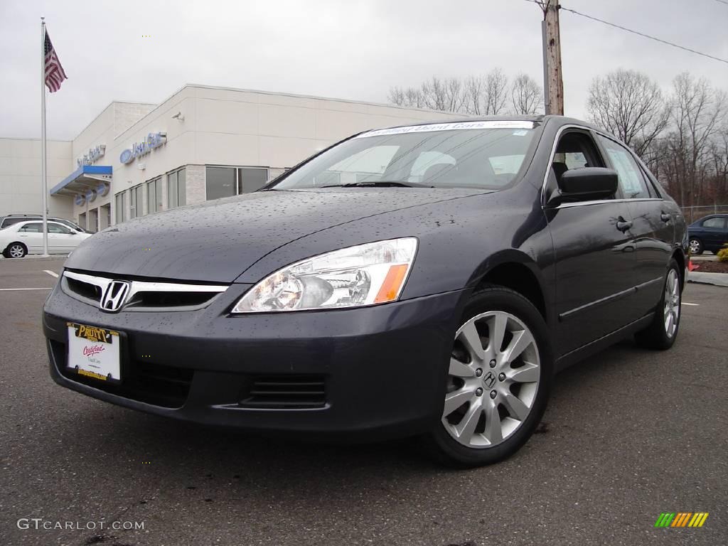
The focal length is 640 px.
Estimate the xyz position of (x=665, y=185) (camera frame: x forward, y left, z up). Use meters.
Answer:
(56.25, -26.34, 7.60)

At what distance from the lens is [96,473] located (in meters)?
2.33

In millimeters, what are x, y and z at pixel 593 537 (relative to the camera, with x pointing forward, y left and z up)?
(1916, -684, -785)

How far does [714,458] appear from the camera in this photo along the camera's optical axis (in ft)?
8.34

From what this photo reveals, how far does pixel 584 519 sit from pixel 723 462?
33.9 inches

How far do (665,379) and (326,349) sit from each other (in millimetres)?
2675

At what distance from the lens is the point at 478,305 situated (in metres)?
2.30

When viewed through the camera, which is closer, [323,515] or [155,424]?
[323,515]

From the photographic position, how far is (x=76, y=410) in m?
3.07

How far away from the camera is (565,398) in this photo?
11.1ft

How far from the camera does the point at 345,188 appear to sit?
3.05 meters

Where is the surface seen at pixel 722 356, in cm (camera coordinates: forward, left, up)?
(438, -244, -57)

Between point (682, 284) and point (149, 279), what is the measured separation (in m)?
4.10

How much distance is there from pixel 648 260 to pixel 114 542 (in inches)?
127

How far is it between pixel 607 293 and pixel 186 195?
21.6 metres

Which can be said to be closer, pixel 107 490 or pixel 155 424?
pixel 107 490

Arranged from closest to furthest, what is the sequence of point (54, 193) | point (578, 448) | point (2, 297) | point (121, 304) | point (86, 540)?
1. point (86, 540)
2. point (121, 304)
3. point (578, 448)
4. point (2, 297)
5. point (54, 193)

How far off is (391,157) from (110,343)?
181 centimetres

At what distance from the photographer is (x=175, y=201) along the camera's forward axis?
968 inches

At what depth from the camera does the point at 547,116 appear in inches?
134

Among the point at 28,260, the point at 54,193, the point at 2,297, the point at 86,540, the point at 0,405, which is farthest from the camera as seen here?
the point at 54,193

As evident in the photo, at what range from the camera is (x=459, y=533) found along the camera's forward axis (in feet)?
6.31
